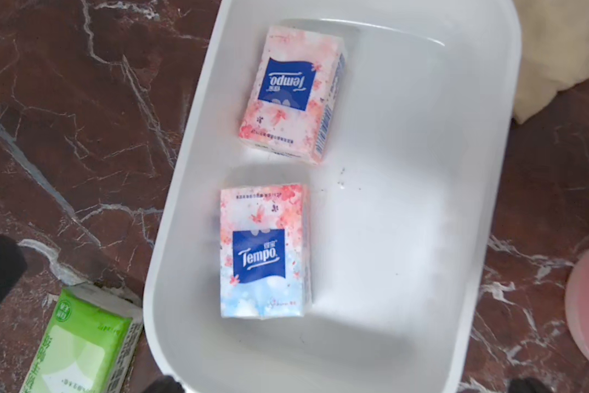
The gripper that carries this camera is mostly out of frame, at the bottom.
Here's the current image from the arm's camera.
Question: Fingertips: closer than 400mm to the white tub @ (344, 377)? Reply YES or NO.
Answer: YES

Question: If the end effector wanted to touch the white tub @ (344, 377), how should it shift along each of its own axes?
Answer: left: 2mm, down: 117mm and forward: 92mm

